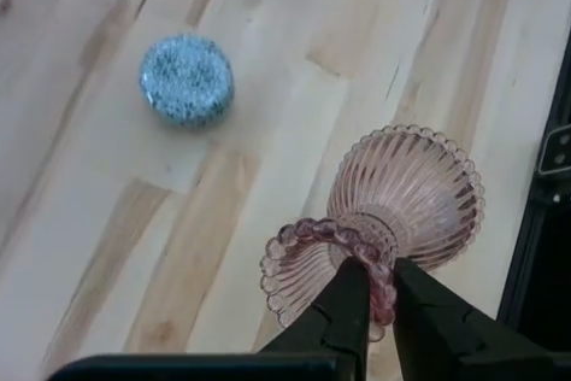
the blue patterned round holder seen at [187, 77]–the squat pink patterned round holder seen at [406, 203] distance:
0.243 meters.
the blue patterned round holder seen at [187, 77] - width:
0.069 meters.
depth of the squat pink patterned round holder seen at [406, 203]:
0.137 meters.
